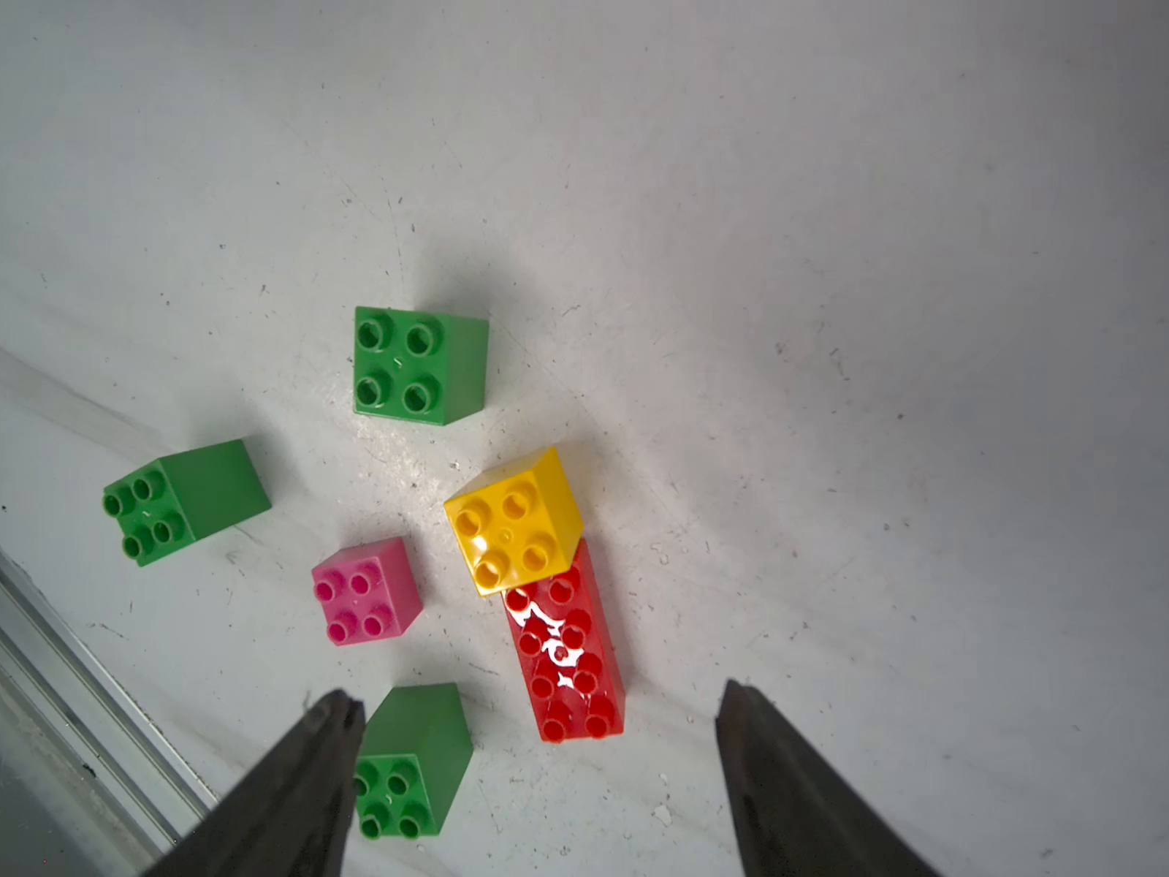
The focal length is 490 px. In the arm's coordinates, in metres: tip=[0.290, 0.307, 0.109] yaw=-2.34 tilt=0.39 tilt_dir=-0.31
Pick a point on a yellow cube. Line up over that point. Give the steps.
Yellow cube: pixel (514, 516)
Where the gripper would land: (581, 568)
Offset right in the picture ≈ -0.018 m
Offset up in the picture ≈ 0.022 m
Picture right, in the arm's axes = (cos(yaw), sin(yaw)) = (cos(-2.34), sin(-2.34)) = (-0.696, -0.718)
Picture up, in the arm's axes = (-sin(yaw), cos(yaw)) = (0.718, -0.696)
Move = offset right × picture right + offset up × picture up = -0.018 × (-0.696, -0.718) + 0.022 × (0.718, -0.696) = (0.028, -0.002) m
New position = tip + move = (0.290, 0.307) + (0.028, -0.002) = (0.318, 0.305) m
Distance to move = √(0.028² + (-0.002)²) = 0.028 m
Lined up already (within 0.02 m)? 0.028 ≥ 0.02, so no
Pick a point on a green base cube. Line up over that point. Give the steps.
Green base cube: pixel (193, 491)
Where the gripper would land: (581, 568)
Offset right in the picture ≈ -0.145 m
Offset up in the picture ≈ 0.021 m
Picture right, in the arm's axes = (cos(yaw), sin(yaw)) = (cos(-2.34), sin(-2.34)) = (-0.696, -0.718)
Picture up, in the arm's axes = (-sin(yaw), cos(yaw)) = (0.718, -0.696)
Move = offset right × picture right + offset up × picture up = -0.145 × (-0.696, -0.718) + 0.021 × (0.718, -0.696) = (0.116, 0.089) m
New position = tip + move = (0.290, 0.307) + (0.116, 0.089) = (0.406, 0.396) m
Distance to move = √(0.116² + 0.089²) = 0.146 m
Lined up already (within 0.02 m)? 0.146 ≥ 0.02, so no
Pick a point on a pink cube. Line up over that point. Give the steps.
Pink cube: pixel (363, 579)
Where the gripper would land: (581, 568)
Offset right in the picture ≈ -0.084 m
Offset up in the picture ≈ -0.012 m
Picture right, in the arm's axes = (cos(yaw), sin(yaw)) = (cos(-2.34), sin(-2.34)) = (-0.696, -0.718)
Picture up, in the arm's axes = (-sin(yaw), cos(yaw)) = (0.718, -0.696)
Move = offset right × picture right + offset up × picture up = -0.084 × (-0.696, -0.718) + (-0.012) × (0.718, -0.696) = (0.050, 0.069) m
New position = tip + move = (0.290, 0.307) + (0.050, 0.069) = (0.340, 0.376) m
Distance to move = √(0.050² + 0.069²) = 0.085 m
Lined up already (within 0.02 m)? 0.085 ≥ 0.02, so no
